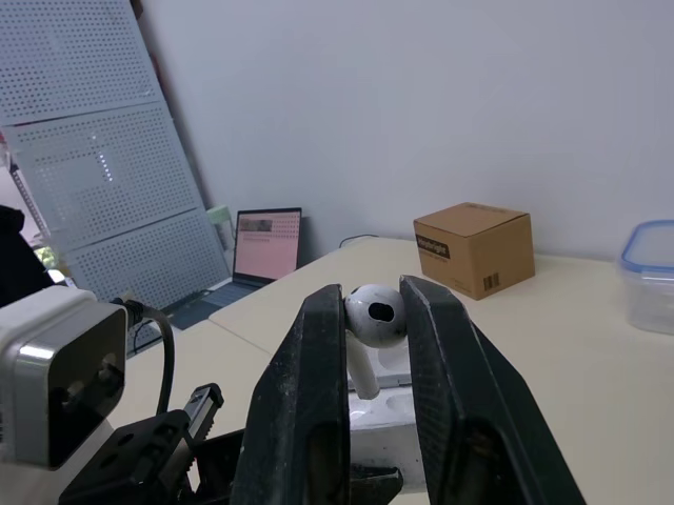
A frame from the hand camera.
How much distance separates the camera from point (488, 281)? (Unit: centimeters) I'd estimate 59.6cm.
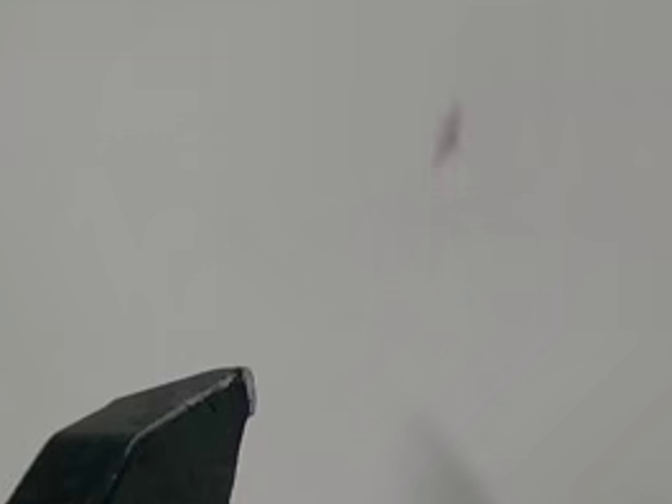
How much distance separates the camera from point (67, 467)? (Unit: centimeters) I'd estimate 7.5cm.
